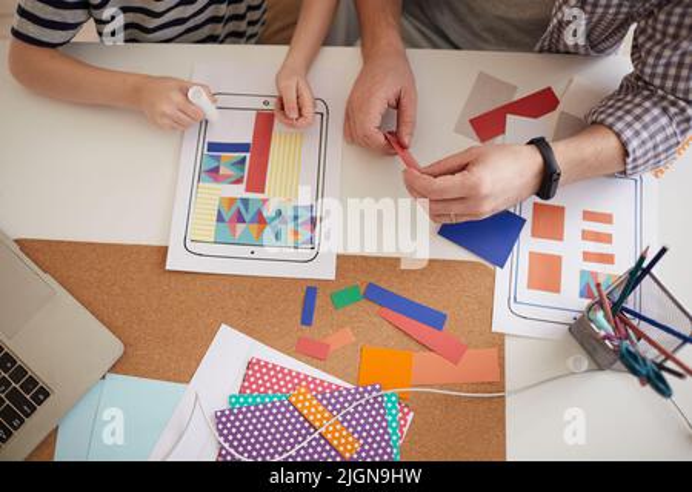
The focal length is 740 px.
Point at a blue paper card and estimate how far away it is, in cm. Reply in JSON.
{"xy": [117, 420], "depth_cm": 93.7}
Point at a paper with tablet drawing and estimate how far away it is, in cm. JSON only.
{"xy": [257, 182], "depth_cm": 102.0}
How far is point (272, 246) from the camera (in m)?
0.994
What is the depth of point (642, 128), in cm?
95.0
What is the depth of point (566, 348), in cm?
94.1
